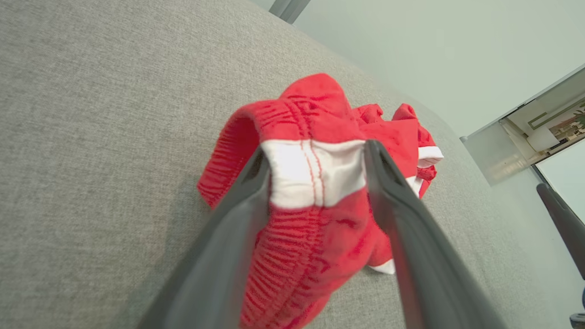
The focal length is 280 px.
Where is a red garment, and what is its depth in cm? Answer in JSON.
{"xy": [321, 239], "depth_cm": 9.5}
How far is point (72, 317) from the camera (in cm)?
9.5
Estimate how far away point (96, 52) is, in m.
0.156
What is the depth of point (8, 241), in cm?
9.4
